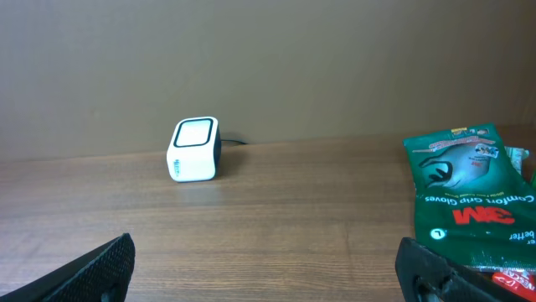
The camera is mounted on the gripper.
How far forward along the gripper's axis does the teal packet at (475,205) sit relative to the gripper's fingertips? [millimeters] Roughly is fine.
213 mm
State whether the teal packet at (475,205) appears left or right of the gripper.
right
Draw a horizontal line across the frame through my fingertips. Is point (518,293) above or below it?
below
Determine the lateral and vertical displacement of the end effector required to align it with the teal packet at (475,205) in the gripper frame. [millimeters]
266 mm right, then 135 mm down
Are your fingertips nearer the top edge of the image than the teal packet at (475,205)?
no
